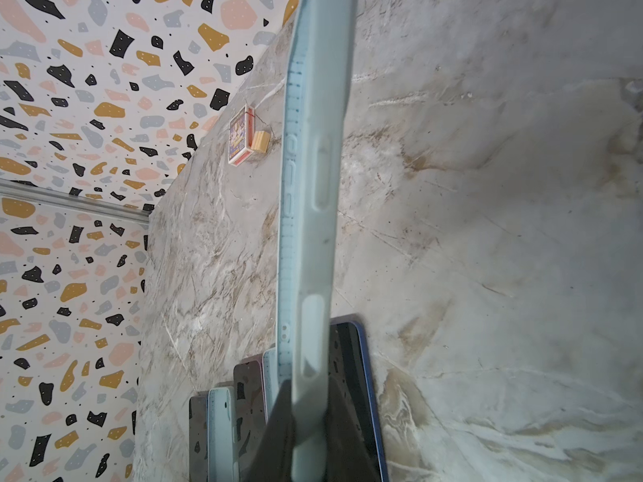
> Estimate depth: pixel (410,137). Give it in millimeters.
~267 millimeters
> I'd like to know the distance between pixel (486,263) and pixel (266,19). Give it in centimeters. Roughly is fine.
~54 centimeters
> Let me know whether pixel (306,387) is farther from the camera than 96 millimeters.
no
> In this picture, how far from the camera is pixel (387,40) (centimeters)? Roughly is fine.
~31 centimeters
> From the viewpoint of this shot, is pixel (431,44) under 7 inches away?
no
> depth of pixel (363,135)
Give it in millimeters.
~308 millimeters
